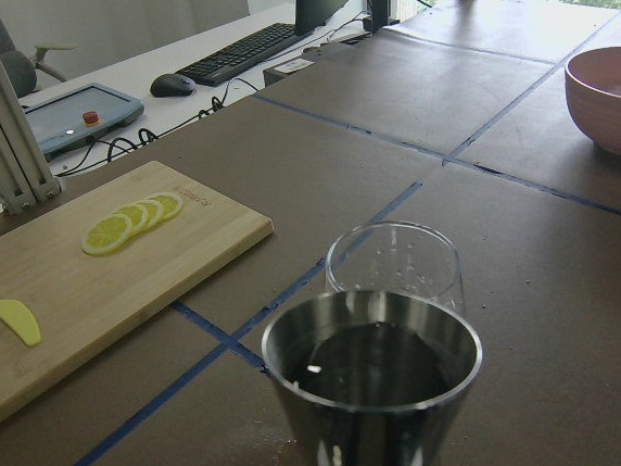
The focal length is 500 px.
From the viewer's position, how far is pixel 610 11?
3.674 ft

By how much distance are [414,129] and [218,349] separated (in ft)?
1.501

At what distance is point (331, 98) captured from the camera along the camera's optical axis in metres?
0.865

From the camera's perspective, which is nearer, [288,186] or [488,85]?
[288,186]

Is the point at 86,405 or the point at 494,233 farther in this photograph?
the point at 494,233

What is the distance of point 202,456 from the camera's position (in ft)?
1.241

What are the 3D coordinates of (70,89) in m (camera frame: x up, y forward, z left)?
(0.360, 1.281, 0.603)

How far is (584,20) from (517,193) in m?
0.727

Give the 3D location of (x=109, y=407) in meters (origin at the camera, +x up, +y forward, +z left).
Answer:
(-0.144, 0.419, 0.165)

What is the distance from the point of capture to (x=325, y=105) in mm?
844

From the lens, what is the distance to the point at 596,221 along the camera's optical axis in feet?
1.797

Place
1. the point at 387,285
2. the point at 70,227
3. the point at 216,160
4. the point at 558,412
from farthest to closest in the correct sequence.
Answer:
the point at 216,160
the point at 70,227
the point at 558,412
the point at 387,285

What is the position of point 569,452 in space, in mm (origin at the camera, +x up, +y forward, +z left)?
(-156, 353, -184)

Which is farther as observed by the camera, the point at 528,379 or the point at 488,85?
the point at 488,85

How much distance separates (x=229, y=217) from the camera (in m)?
0.588

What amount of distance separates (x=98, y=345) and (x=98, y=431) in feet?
0.273

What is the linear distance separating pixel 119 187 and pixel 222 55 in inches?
32.30

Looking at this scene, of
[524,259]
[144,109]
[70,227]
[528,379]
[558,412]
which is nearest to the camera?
[558,412]

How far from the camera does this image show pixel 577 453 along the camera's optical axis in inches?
13.85

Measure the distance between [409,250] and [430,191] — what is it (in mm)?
385

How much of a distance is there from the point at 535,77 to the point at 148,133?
0.668 metres

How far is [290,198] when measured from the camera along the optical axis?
63.7 cm

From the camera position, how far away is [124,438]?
1.300 feet
